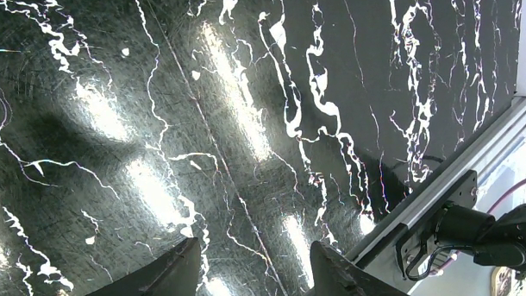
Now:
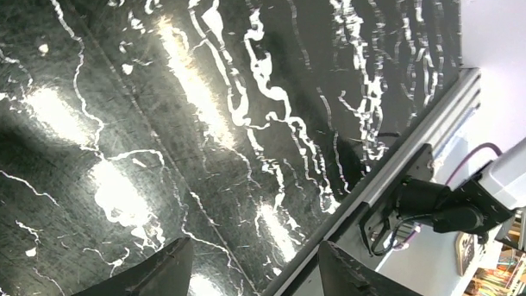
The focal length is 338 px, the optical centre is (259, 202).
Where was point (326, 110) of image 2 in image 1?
[375, 128]
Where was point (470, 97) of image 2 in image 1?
[521, 126]
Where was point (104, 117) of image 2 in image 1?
[169, 119]
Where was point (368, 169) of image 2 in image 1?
[410, 191]
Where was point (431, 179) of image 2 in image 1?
[473, 207]
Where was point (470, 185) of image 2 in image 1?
[514, 219]
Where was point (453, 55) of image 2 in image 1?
[508, 82]
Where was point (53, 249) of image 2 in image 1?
[110, 240]
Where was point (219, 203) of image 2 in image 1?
[264, 211]
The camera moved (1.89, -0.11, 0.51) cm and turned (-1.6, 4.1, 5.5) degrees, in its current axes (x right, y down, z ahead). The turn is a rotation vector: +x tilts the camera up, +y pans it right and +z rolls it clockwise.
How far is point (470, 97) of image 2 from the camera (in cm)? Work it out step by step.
Same point in image 1: (521, 126)
Lens distortion: small
With the camera's turn undone = (521, 126) rotated by (1.6, -4.1, -5.5) degrees = (478, 97)
Shift in x = 478 − 470 = 8 px, too small to triangulate
Depth by eye ≈ 62.1 cm
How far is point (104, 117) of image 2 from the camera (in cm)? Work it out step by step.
Same point in image 1: (169, 119)
Lens distortion: small
With the camera's turn undone = (169, 119) rotated by (1.6, -4.1, -5.5) degrees = (134, 117)
Shift in x = 134 − 104 = 30 px
Pixels from centre = 134 − 259 = -125 px
Depth = (focal length × move right − pixels from centre × move ahead) ÷ shift = (338 × 1.89 − (-125) × 0.51) ÷ 30 = (638.82 − (-63.75)) ÷ 30 = 702.57 ÷ 30 = 23.4 cm
